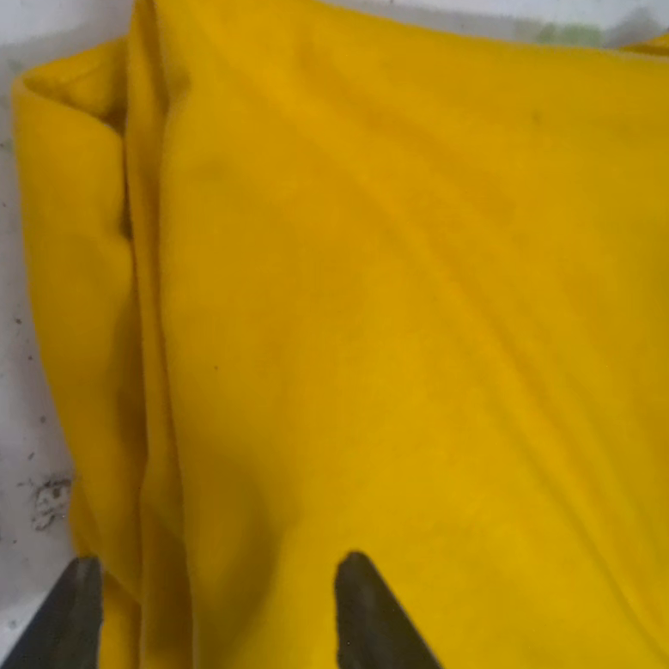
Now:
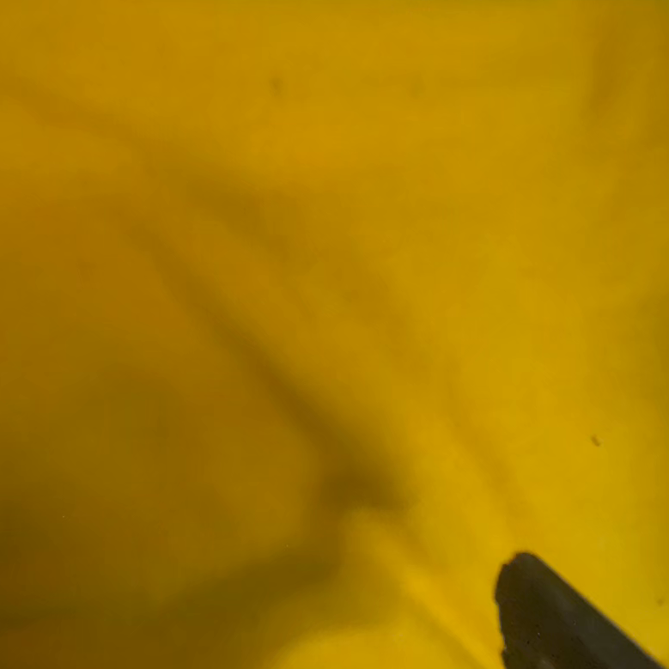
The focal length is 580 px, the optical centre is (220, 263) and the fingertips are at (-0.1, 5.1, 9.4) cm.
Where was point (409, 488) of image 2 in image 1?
[597, 449]
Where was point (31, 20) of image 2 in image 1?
[380, 52]
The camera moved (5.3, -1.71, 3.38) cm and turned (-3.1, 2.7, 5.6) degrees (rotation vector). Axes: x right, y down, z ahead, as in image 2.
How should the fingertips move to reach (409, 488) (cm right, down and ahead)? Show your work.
In image 1: (597, 449)
Lens distortion: small
Corrected for the turn = (597, 449) rotated by (3.1, -2.7, -5.6) degrees = (568, 376)
Parallax in x = 568 - 409 = 159 px
Pixels from centre = 568 - 220 = 348 px
Depth = (focal length * move right - pixels from centre * move ahead) / parallax = (580 * 5.3 - 348 * 3.38) / 159 = (3074 - 1176.24) / 159 = 1897.76 / 159 = 11.9 cm
Right of the camera ≈ 3.9 cm
Down from the camera ≈ 4.3 cm
Offset = (right, down, depth) - fingertips = (3.9, 4.3, 11.9) - (-0.1, 5.1, 9.4) = (4.0, -0.8, 2.5) cm
Would closing now pinch that exact spot? no
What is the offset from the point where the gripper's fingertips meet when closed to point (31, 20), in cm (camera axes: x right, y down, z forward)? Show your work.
In image 1: (380, 52)
Lens distortion: small
Corrected for the turn = (380, 52) rotated by (3.1, -2.7, -5.6) degrees = (331, 5)
Parallax in x = 331 - 31 = 300 px
Pixels from centre = 331 - 220 = 111 px
Depth = (focal length * move right - pixels from centre * move ahead) / parallax = (580 * 5.3 - 111 * 3.38) / 300 = (3074 - 375.18) / 300 = 2698.82 / 300 = 9.0 cm
Right of the camera ≈ -2.9 cm
Down from the camera ≈ -3.5 cm
Offset = (right, down, depth) - fingertips = (-2.9, -3.5, 9.0) - (-0.1, 5.1, 9.4) = (-2.8, -8.6, -0.4) cm
Would closing now pinch that exact spot? no
